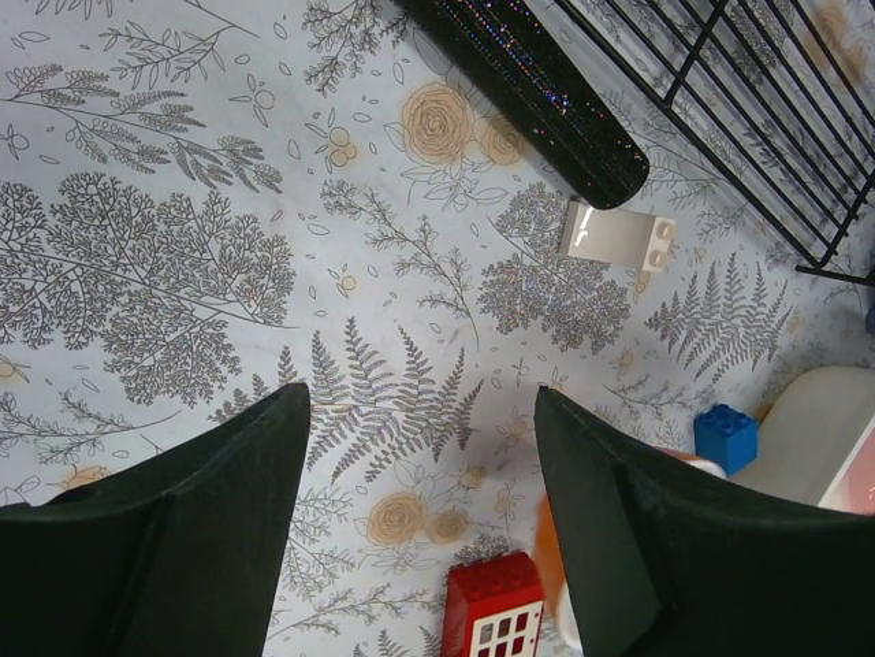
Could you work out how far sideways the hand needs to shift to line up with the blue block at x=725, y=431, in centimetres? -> Roughly 22.9 cm right.
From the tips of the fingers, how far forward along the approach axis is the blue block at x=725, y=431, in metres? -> About 0.123 m, forward only.
